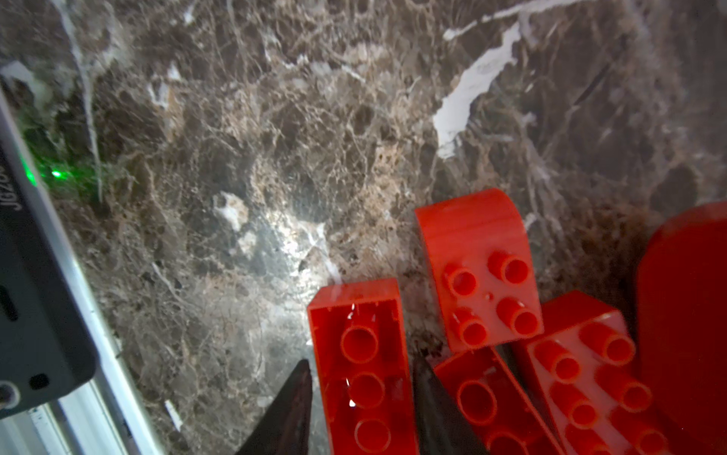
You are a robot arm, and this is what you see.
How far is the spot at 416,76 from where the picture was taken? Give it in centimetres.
About 9.7 centimetres.
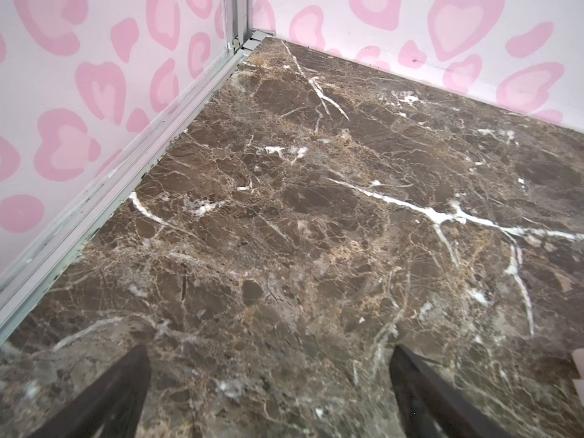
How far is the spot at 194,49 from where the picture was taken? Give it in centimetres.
About 32.9 centimetres.
